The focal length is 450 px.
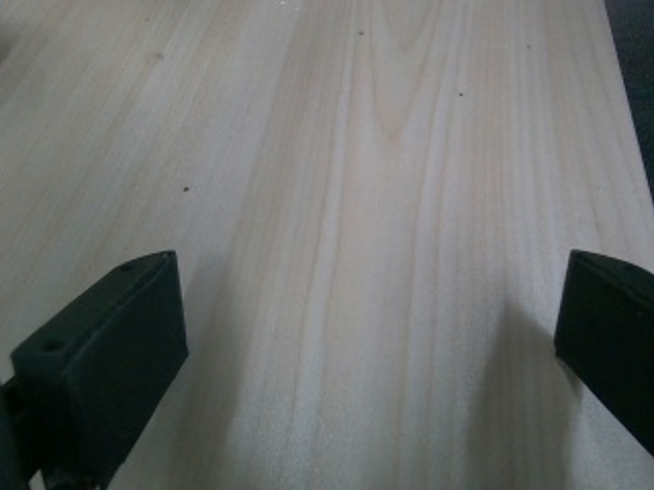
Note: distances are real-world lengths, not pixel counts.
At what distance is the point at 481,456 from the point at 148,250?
3.58 inches

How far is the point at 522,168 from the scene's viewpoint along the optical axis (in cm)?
12.6

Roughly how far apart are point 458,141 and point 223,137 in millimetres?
69

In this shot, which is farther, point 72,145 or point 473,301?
point 72,145

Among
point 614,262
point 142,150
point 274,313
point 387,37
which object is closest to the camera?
point 614,262

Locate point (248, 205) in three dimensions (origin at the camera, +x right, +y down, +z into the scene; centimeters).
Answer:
(-2.1, -1.1, 11.9)

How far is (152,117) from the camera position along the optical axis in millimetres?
133

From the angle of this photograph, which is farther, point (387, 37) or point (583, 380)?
point (387, 37)

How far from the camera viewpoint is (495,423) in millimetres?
94

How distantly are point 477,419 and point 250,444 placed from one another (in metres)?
0.05

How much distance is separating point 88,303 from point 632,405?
3.34 inches

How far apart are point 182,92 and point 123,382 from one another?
0.330 ft

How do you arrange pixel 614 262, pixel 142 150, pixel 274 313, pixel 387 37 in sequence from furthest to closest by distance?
pixel 387 37, pixel 142 150, pixel 274 313, pixel 614 262

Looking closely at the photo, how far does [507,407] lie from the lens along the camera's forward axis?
0.314 feet

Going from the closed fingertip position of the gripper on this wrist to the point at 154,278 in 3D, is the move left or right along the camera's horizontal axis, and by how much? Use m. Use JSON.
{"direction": "left", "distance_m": 0.039}

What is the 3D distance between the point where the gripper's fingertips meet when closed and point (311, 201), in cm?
2.5

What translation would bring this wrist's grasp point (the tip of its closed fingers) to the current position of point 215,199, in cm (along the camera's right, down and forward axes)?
(-4.0, -2.0, 0.6)

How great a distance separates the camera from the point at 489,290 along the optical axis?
0.355 feet

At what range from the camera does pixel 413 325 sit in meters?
0.10

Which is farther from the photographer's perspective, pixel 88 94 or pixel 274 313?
pixel 88 94

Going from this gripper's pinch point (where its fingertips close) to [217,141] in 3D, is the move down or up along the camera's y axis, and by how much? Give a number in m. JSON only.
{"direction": "up", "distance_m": 0.038}

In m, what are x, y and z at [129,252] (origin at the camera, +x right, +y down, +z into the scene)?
(-0.050, 0.002, 0.112)

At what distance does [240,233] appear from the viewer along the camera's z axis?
0.12m

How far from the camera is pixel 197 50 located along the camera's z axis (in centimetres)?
14.7

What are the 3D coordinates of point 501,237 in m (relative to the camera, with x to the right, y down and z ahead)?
(0.045, -0.002, 0.115)

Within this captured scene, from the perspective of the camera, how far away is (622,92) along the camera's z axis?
140 millimetres

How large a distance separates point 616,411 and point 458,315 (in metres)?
0.04
